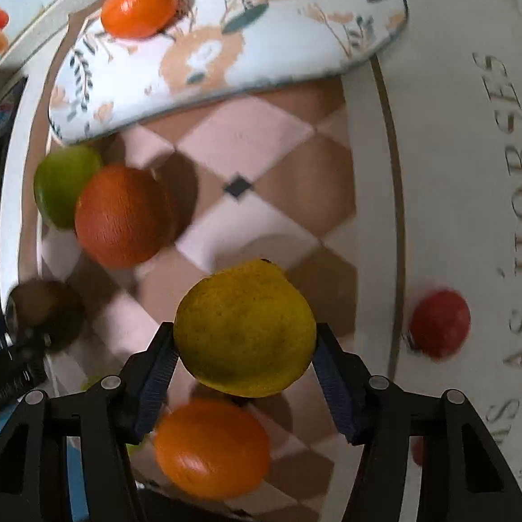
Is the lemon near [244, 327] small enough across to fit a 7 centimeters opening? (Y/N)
Y
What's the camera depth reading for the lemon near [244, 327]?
8.4 centimeters
